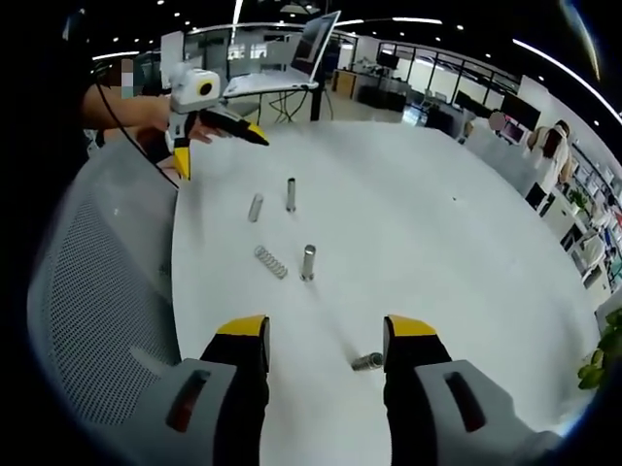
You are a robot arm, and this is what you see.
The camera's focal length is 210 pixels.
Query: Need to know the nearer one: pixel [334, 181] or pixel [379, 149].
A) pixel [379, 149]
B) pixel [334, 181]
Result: B
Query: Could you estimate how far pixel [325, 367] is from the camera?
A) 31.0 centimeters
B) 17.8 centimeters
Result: B
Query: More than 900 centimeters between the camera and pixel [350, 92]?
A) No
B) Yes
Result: A
